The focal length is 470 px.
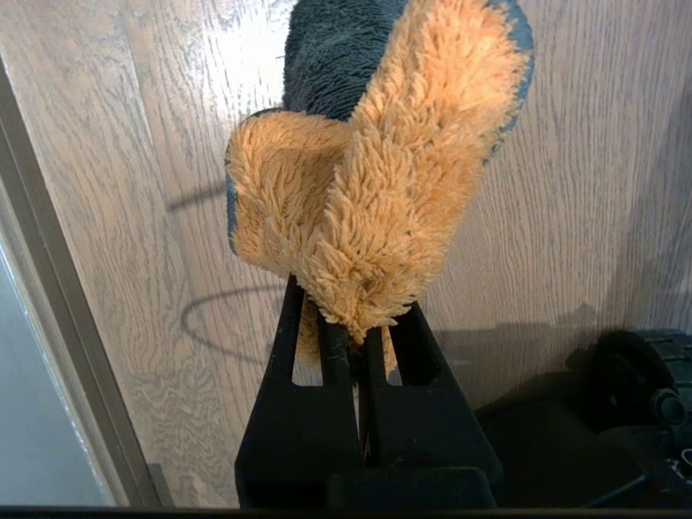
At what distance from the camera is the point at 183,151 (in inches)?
18.40

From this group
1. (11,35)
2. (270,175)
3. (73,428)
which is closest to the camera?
(270,175)

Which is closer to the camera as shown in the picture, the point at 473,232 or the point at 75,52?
the point at 75,52

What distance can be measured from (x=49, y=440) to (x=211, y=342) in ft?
0.656

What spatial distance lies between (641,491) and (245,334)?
1.311 feet

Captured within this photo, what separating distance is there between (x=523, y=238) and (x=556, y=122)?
0.122 meters

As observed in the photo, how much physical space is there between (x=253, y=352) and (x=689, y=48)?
537 millimetres

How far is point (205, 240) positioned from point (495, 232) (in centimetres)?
31.6

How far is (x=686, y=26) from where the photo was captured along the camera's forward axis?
458mm

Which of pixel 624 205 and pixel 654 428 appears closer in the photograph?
pixel 654 428

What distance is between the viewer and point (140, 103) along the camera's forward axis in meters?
0.444

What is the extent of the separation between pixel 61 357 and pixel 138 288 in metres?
0.108

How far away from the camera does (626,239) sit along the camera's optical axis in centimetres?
54.3

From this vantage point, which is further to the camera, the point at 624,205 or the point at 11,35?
the point at 624,205

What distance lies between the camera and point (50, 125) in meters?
0.443

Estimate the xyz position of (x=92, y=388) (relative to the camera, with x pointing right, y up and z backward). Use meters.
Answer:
(-0.299, -0.153, -0.528)

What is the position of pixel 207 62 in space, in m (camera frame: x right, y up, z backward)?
(-0.131, 0.185, -0.436)

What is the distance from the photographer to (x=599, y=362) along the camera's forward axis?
578 mm

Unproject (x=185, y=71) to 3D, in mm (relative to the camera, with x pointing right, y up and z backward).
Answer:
(-152, 179, -437)

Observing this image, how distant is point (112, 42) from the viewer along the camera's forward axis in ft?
1.377

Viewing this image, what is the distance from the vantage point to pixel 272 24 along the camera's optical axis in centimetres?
42.8

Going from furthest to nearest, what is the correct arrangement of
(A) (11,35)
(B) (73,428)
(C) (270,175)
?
1. (B) (73,428)
2. (A) (11,35)
3. (C) (270,175)

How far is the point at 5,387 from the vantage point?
416 mm
